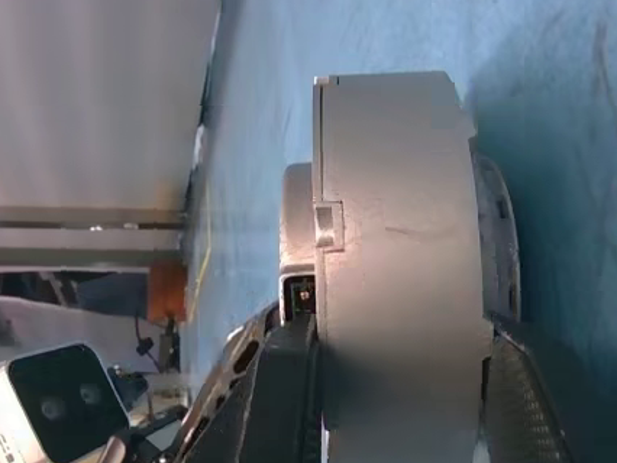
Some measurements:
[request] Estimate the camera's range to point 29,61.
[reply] 768 mm
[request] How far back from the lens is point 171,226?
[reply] 1139 mm
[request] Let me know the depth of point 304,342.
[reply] 81 mm
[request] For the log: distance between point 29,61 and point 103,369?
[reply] 675 mm
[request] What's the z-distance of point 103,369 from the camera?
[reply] 219 mm
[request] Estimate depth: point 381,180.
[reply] 92 mm
